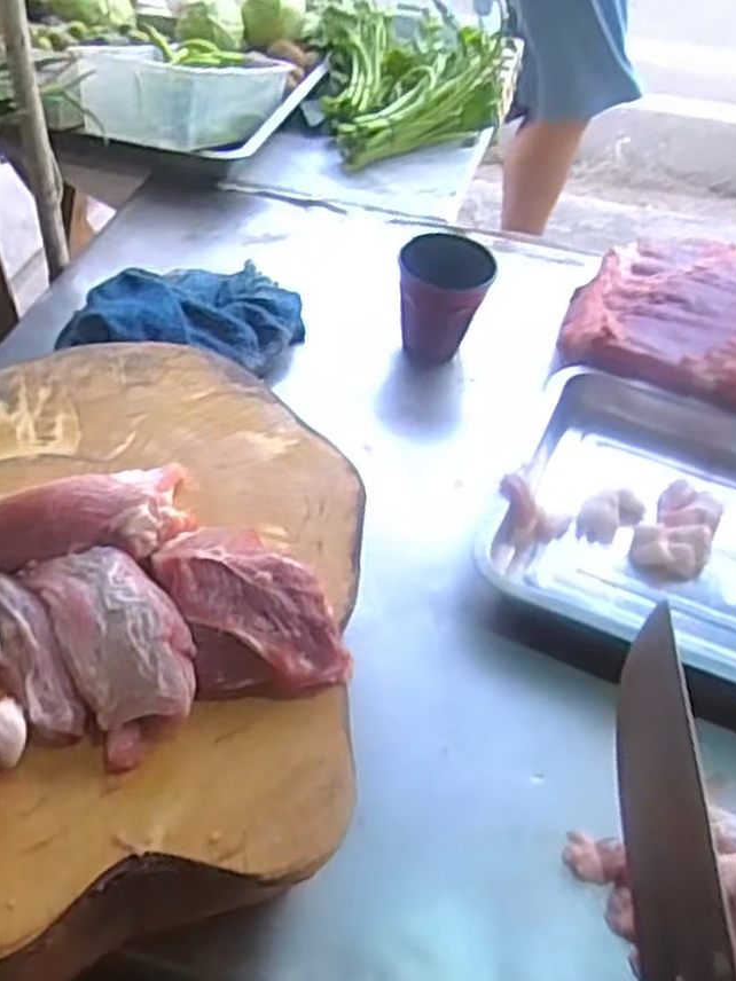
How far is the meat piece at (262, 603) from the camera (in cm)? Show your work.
Opposite edges: (152, 556), (347, 681)
Physical span ≈ 12.4 cm
Span in the image = √((347 - 152)² + (681 - 556)²) = 232 px
Focal length ≈ 900 px
Distance from the camera = focal length · physical span / span in the image = 900 · 12.4 / 232 = 48.1 cm
